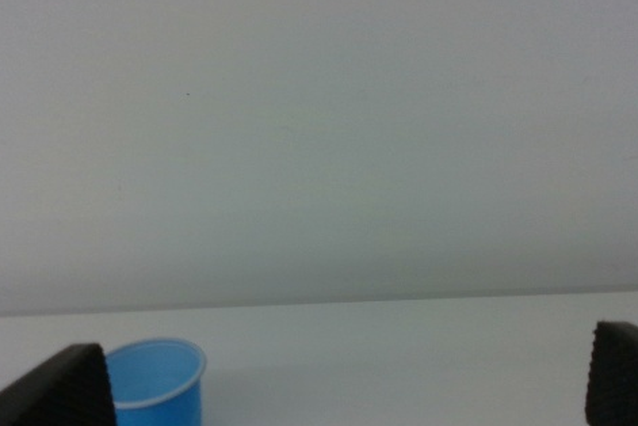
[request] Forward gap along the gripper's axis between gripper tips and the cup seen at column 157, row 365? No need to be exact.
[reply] 24 cm
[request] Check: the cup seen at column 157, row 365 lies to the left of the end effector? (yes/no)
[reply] yes
